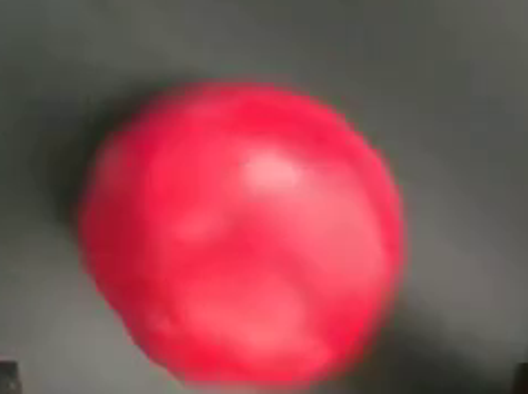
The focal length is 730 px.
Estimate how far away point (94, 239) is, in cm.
16.4
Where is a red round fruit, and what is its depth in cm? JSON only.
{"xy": [241, 225], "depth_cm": 14.5}
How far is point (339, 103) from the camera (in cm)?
20.1
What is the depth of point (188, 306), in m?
0.150
